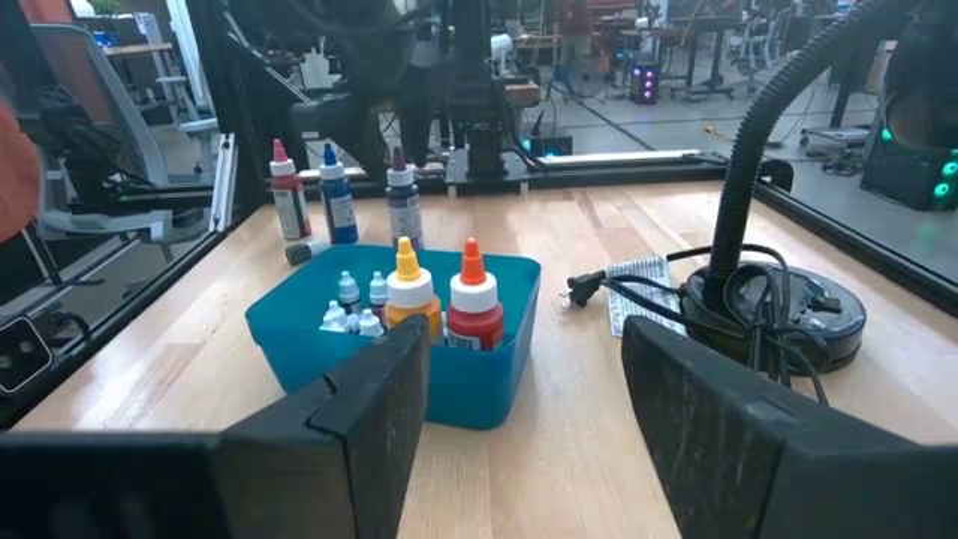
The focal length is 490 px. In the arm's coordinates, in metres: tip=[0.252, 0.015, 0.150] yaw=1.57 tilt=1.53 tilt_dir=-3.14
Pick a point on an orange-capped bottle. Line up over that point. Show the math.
Orange-capped bottle: pixel (404, 292)
Where the gripper would land: below the image
Offset right in the image: about -0.058 m
Offset up in the image: about 0.159 m
Image right, in the arm's axes = (cos(yaw), sin(yaw)) = (cos(1.57), sin(1.57)) = (0.001, 1.000)
Image up, in the arm's axes = (-sin(yaw), cos(yaw)) = (-1.000, 0.001)
Move = offset right * image right + offset up * image up = -0.058 * (0.001, 1.000) + 0.159 * (-1.000, 0.001) = (-0.159, -0.058) m
Goal = tip + move = (0.252, 0.015) + (-0.159, -0.058) = (0.093, -0.043) m
Distance to move = sqrt((-0.159)^2 + (-0.058)^2) = 0.169 m
Lined up before moving (within 0.02 m)? 0.169 >= 0.02, so no
